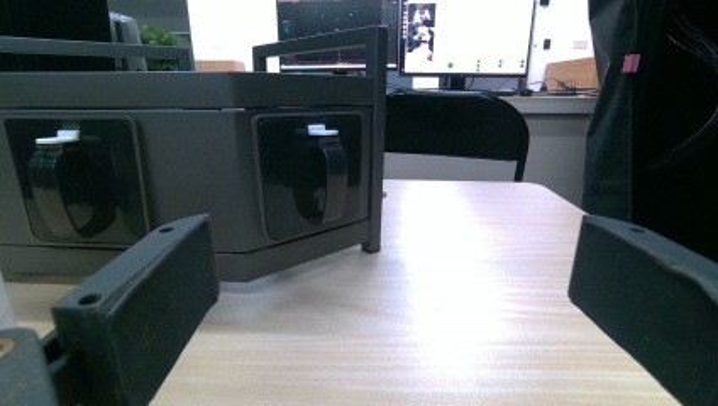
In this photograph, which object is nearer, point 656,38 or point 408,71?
point 656,38

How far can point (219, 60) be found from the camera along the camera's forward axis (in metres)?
3.896

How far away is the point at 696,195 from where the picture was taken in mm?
1124

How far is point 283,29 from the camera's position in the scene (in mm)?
1845

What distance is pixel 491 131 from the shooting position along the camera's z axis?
950mm

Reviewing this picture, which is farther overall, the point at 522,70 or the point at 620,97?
the point at 522,70

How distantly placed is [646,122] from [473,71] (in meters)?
0.779

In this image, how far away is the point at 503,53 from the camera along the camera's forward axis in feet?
5.617

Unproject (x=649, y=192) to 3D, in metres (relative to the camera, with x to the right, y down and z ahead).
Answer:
(0.961, -0.037, 1.207)

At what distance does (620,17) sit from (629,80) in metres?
0.193

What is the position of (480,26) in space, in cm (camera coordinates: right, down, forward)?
(56.5, -82.0, 169.8)

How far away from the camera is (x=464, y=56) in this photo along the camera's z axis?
1745 millimetres

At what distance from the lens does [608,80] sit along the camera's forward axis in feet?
3.941

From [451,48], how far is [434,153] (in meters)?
0.951

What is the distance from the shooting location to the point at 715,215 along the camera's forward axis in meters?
1.125

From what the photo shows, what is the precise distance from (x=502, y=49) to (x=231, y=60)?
3.049 metres
